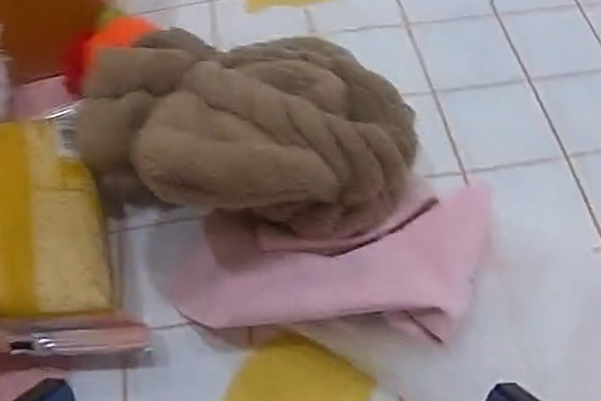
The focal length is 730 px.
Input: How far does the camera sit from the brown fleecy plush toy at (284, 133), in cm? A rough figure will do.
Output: 24
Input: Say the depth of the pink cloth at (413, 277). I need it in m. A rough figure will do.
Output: 0.25
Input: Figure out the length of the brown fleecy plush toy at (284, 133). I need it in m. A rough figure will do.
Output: 0.13
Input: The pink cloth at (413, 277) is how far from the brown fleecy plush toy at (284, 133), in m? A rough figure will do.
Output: 0.07
